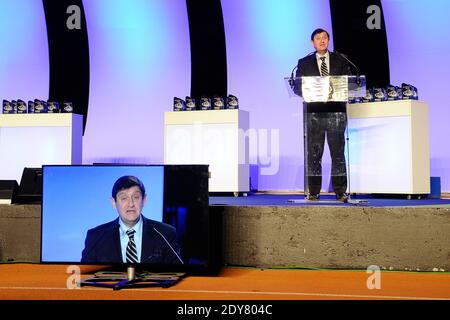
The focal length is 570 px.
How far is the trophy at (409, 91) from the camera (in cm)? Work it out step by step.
Endpoints: (401, 91), (417, 91)
True size ≈ 17.4 cm
Apparent size = 417 − 401 = 16 px
Depth = focal length × true size / apparent size = 570 × 17.4 / 16 = 619.9 cm
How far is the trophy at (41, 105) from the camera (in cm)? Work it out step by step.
Endpoints: (37, 99), (37, 113)
True size ≈ 18.2 cm
Apparent size = 113 − 99 = 14 px
Depth = focal length × true size / apparent size = 570 × 18.2 / 14 = 741.0 cm
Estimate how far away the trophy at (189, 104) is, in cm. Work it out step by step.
Endpoints: (190, 96), (190, 110)
True size ≈ 16.9 cm
Apparent size = 110 − 96 = 14 px
Depth = focal length × true size / apparent size = 570 × 16.9 / 14 = 688.1 cm
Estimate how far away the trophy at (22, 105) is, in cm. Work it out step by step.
Endpoints: (22, 99), (22, 113)
True size ≈ 17.8 cm
Apparent size = 113 − 99 = 14 px
Depth = focal length × true size / apparent size = 570 × 17.8 / 14 = 724.7 cm
